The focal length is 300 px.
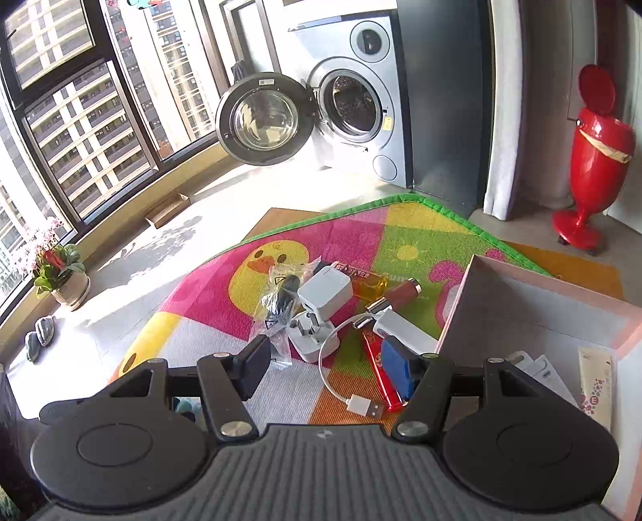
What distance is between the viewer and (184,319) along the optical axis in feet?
1.066

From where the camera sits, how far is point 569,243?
900 millimetres

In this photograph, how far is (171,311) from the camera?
34.5cm

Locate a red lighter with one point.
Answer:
[379, 373]

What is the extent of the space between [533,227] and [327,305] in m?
1.181

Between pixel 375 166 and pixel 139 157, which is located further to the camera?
pixel 139 157

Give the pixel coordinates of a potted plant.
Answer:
(60, 277)

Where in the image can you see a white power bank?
(405,329)

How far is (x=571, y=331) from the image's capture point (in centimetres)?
20.8

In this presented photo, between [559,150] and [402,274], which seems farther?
[559,150]

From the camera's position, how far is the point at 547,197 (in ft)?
3.415

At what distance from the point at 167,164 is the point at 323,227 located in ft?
5.975

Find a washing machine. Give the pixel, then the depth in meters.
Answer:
(353,104), 1.292 meters

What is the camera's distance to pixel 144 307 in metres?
1.164

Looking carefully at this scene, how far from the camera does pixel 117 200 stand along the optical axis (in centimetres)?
154.4

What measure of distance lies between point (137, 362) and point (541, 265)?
50.0cm

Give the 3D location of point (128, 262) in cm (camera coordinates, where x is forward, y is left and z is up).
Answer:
(143.5, 113.0, 4.5)

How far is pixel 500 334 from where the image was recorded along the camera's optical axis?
0.785 feet

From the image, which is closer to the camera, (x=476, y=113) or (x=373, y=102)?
(x=476, y=113)

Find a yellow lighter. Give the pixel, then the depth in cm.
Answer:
(369,285), 28.6 cm

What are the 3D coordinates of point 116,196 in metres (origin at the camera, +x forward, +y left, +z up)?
(1.575, 1.385, 0.487)

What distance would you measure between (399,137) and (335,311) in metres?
1.124

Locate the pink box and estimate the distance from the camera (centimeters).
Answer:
[538, 305], 21.7 centimeters
